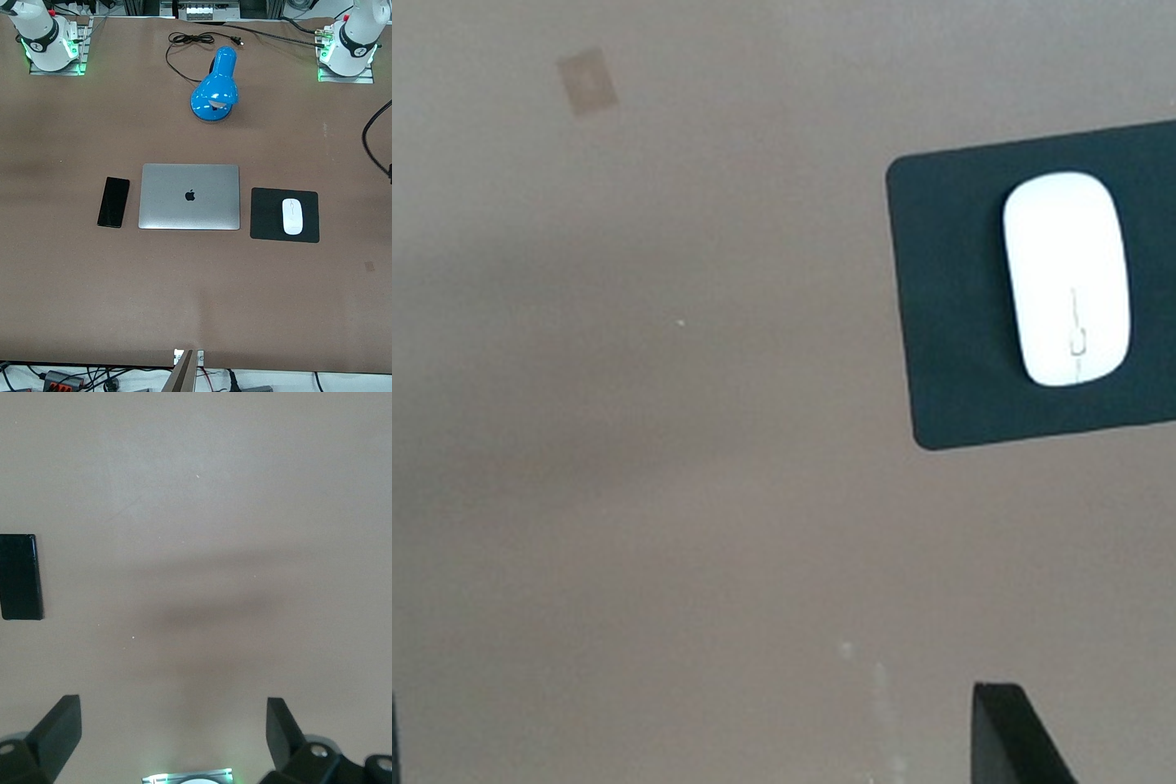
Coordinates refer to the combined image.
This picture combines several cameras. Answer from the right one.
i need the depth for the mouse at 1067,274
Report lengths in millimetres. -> 501
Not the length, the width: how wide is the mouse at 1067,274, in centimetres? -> 5.9
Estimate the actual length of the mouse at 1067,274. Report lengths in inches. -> 4.4
